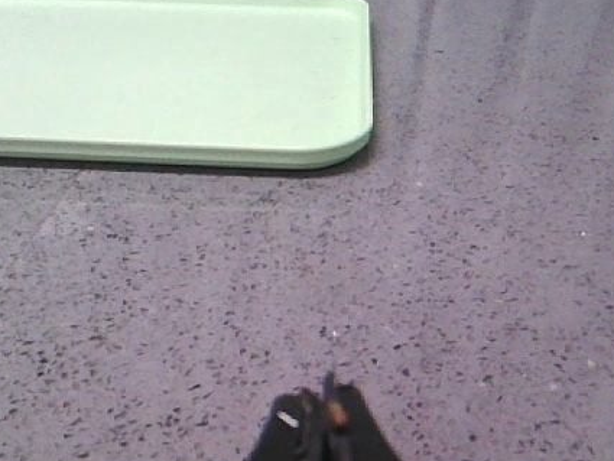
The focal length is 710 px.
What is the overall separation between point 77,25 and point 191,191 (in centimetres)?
24.5

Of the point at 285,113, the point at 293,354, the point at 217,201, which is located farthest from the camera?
the point at 285,113

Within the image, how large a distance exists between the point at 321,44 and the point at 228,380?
307mm

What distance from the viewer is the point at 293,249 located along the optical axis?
0.861 feet

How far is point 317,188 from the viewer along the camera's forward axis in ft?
0.993

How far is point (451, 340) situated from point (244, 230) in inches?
3.70

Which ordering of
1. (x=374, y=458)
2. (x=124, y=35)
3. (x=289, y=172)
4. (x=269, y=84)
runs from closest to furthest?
(x=374, y=458), (x=289, y=172), (x=269, y=84), (x=124, y=35)

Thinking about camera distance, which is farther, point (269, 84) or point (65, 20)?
point (65, 20)

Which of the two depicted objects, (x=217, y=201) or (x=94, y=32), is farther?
(x=94, y=32)

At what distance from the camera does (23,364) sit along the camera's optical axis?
209 millimetres

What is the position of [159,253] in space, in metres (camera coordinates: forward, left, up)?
(0.260, 0.054, -0.008)

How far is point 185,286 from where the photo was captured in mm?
242

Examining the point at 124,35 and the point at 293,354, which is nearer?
the point at 293,354

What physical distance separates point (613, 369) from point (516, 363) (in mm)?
28

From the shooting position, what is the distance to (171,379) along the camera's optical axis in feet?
0.669

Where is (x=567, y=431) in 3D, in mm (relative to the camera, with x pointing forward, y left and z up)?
(189, -69, -53)

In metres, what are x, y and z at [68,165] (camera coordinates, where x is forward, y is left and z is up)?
(0.318, 0.106, 0.029)

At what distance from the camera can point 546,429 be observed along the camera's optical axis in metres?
0.189

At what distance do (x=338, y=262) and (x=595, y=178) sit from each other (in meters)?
0.132

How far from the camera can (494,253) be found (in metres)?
0.261

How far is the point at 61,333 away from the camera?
22.1 cm

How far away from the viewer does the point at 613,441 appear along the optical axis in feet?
0.610
